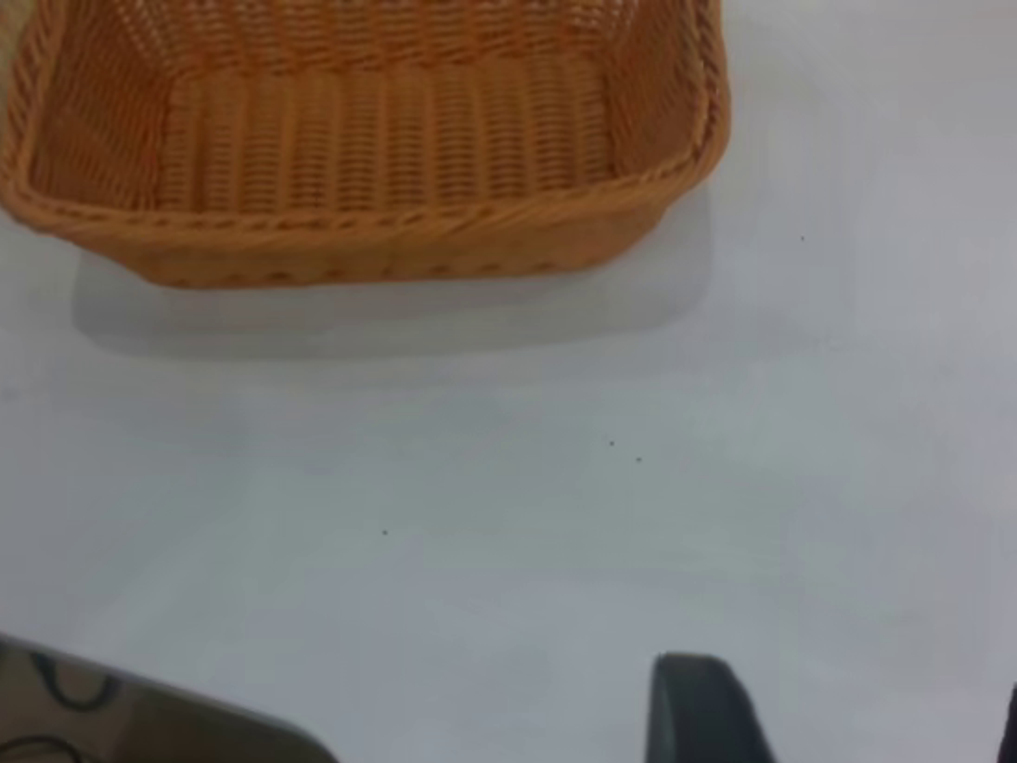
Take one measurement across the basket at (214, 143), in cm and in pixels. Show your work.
Real size ~ 28.1 cm
Opposite edges: (2, 143), (724, 143)
Apparent size = 724 - 2 = 722 px
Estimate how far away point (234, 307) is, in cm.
51.5
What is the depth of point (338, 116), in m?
0.550
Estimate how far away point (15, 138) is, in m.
0.457
